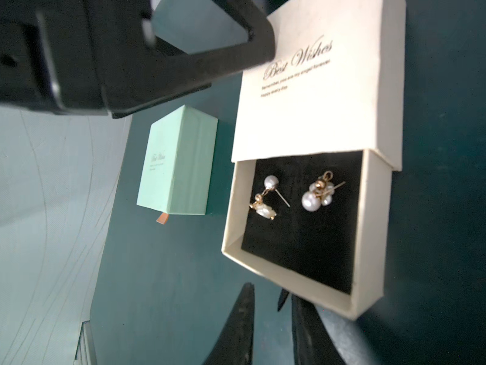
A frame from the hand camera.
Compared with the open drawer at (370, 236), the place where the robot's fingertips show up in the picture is lower.
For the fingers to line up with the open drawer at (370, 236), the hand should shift 3.4 centimeters right.
